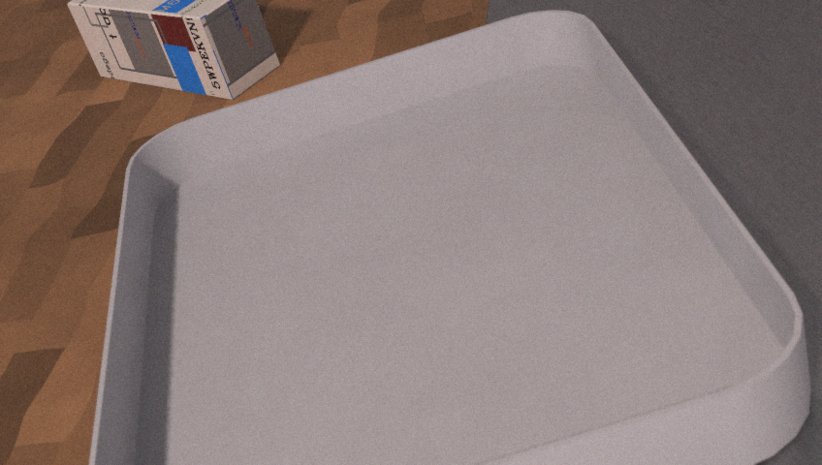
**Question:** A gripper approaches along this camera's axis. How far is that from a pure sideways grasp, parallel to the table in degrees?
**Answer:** around 33°

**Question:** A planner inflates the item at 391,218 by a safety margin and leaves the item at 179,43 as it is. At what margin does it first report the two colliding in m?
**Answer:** around 0.058 metres

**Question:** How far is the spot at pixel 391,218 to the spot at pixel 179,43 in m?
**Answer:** around 0.167 metres

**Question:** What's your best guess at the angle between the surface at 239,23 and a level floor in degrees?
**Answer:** around 90°

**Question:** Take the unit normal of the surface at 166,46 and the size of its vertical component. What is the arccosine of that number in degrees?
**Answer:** around 90°

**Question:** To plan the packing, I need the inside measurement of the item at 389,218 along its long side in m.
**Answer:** around 0.221 metres

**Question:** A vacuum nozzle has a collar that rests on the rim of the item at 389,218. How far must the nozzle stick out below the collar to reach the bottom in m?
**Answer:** around 0.023 metres

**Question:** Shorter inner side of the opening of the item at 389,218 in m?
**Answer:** around 0.174 metres

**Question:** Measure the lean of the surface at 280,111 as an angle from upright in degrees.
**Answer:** around 0°

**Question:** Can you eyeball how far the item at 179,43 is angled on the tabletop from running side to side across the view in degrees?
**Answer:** around 39°

